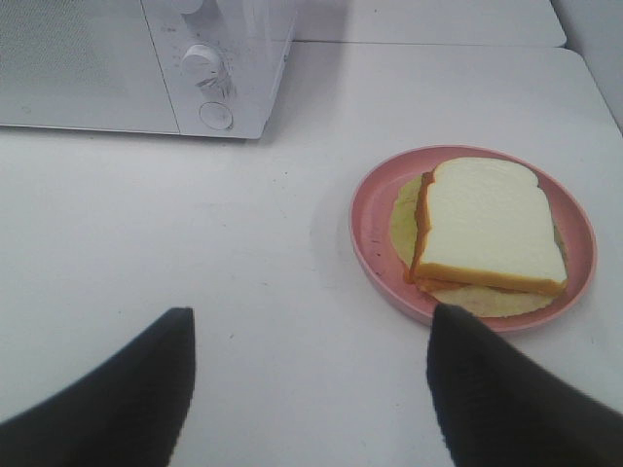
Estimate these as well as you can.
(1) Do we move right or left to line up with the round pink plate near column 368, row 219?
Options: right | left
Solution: right
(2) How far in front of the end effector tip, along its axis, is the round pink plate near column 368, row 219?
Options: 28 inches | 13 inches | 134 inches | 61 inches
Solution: 13 inches
